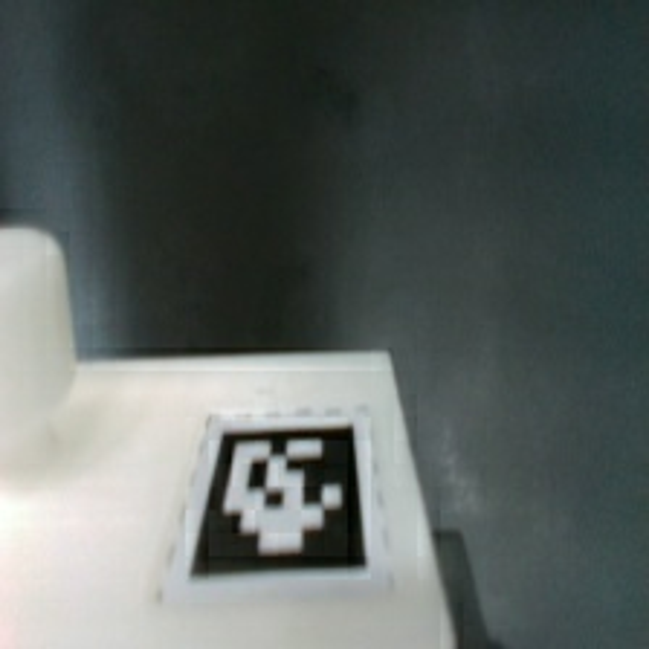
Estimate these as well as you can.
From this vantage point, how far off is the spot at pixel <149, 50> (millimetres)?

~121 mm

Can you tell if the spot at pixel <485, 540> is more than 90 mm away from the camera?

Yes

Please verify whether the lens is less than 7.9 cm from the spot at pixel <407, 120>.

No

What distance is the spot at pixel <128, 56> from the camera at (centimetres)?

~12.2 cm

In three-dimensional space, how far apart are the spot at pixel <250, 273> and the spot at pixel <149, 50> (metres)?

~0.043 m

